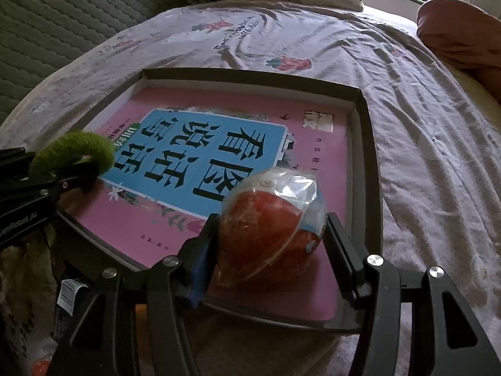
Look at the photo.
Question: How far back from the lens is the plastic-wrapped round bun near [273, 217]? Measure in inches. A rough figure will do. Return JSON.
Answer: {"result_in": 3}

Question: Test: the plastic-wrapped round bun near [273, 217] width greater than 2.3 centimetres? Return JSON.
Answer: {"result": true}

